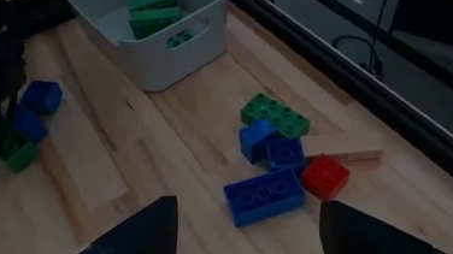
how much do we shift the wrist sideways to center the fingers on the blue brick at pixel (268, 194)
I need it in cm. 3.4 centimeters to the right.
how far is the blue brick at pixel (268, 194) in front of gripper along the direction its pointing
I need it in cm. 20.7 centimeters.
